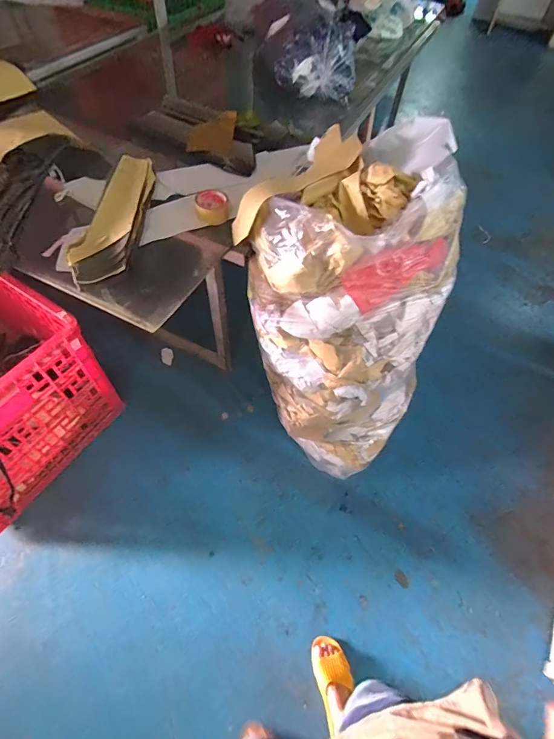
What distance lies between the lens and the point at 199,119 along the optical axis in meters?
1.189

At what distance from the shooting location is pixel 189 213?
0.966 metres

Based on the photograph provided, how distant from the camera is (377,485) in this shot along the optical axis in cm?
125.5

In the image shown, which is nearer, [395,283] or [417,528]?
[395,283]

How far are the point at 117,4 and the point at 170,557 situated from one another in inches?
93.81

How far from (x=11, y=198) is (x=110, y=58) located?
1.340 meters

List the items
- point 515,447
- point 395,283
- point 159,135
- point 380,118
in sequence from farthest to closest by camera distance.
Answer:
point 380,118 > point 515,447 > point 159,135 > point 395,283

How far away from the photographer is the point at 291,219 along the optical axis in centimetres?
79.8

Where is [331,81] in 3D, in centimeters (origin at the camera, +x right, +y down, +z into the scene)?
(19.8, -104.3, 133.8)

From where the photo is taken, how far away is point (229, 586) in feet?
3.632

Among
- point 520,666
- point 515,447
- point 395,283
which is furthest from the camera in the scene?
point 515,447

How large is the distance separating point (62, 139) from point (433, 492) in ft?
5.137

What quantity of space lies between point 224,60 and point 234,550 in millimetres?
2212

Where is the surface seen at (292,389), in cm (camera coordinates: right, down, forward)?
(4.7, 6.1, 111.9)

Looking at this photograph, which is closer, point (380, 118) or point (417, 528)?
point (417, 528)

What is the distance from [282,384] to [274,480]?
13.83 inches

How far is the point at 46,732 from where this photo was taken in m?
0.933

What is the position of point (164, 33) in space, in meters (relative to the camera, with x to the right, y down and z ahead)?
(-0.511, -1.521, 1.673)

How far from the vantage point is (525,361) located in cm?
150.1

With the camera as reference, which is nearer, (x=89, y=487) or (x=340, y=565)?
(x=340, y=565)

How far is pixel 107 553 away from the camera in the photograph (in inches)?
44.04

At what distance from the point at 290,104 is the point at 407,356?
3.446ft

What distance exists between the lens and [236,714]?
3.130 feet
